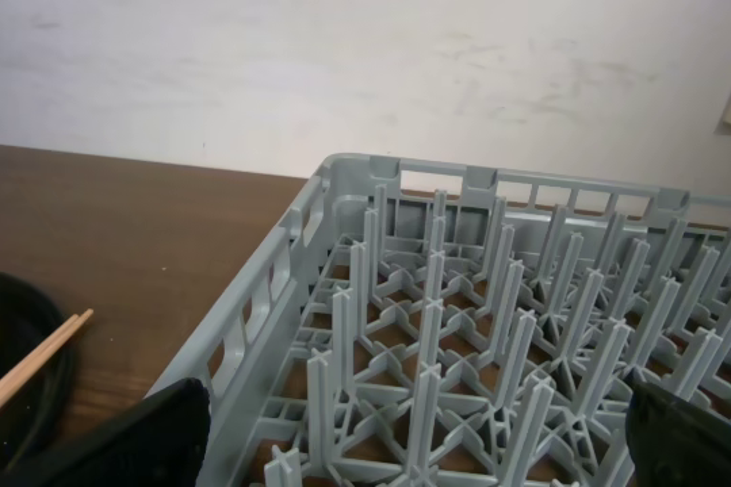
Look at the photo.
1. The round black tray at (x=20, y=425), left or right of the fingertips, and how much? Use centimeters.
left by 23.0 centimeters
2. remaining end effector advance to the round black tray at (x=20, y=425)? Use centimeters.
11.3 centimeters
